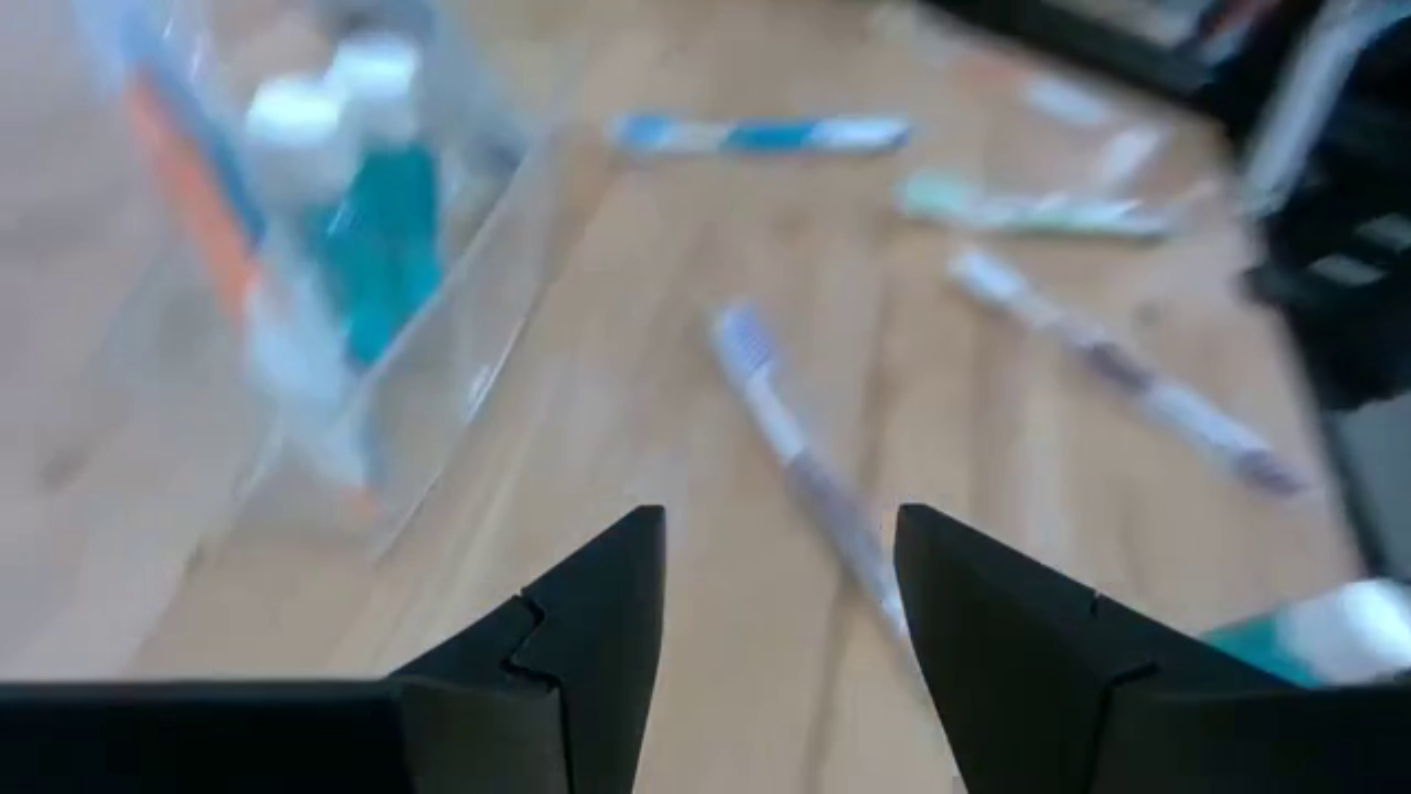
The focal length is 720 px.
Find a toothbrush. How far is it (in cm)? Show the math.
Location: (1182, 411)
Edges: (958, 258), (1300, 492)
Span in pixels = sqrt((1300 - 958)**2 + (492 - 258)**2) = 414 px
Real span ~ 19.0 cm
Depth = focal length * real span / span in pixels = 720 * 19.0 / 414 = 33.0 cm
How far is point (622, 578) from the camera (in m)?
0.079
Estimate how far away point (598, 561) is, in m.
0.084
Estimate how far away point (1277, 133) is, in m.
0.475
